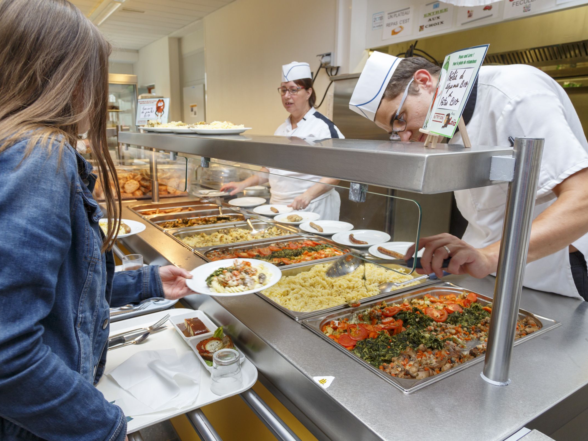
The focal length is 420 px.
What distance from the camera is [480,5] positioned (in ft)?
9.68

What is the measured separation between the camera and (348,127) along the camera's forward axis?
4662 millimetres

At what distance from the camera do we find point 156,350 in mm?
1422

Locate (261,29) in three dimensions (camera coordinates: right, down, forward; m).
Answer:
(-0.48, -2.79, 6.12)

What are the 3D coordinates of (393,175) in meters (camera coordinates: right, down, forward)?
(0.19, -0.09, 0.81)

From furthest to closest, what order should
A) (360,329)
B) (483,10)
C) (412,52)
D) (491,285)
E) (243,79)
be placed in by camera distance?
(243,79) > (412,52) > (483,10) > (491,285) > (360,329)

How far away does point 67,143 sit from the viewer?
32.0 inches

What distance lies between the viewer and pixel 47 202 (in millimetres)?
716

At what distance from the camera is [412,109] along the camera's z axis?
1605mm

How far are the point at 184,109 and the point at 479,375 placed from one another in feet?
31.4

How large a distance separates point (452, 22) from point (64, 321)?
365 centimetres

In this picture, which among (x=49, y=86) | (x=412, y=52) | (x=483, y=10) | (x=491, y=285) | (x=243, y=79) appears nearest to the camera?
(x=49, y=86)

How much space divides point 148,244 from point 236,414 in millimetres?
1222

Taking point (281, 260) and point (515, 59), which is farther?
point (515, 59)

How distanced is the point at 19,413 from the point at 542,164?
149 centimetres

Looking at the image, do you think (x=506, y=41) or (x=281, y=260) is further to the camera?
(x=506, y=41)

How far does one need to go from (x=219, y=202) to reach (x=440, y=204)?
2791mm

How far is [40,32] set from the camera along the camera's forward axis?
809 mm

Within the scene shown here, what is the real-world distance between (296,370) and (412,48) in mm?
3750

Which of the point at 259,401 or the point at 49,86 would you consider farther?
the point at 259,401

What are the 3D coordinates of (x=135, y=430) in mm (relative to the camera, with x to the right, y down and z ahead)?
(-421, 557, 1104)

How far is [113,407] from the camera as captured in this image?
0.91 m

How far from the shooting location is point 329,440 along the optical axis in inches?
41.9
